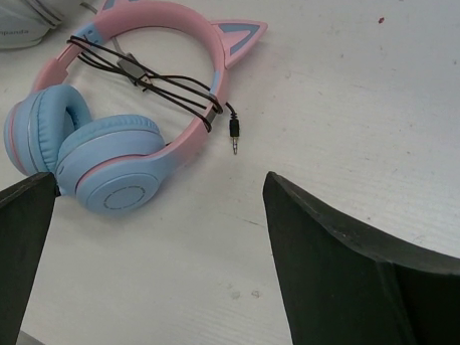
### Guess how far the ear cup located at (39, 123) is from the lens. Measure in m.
0.307 metres

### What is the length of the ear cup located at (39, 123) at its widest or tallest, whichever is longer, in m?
0.082 metres

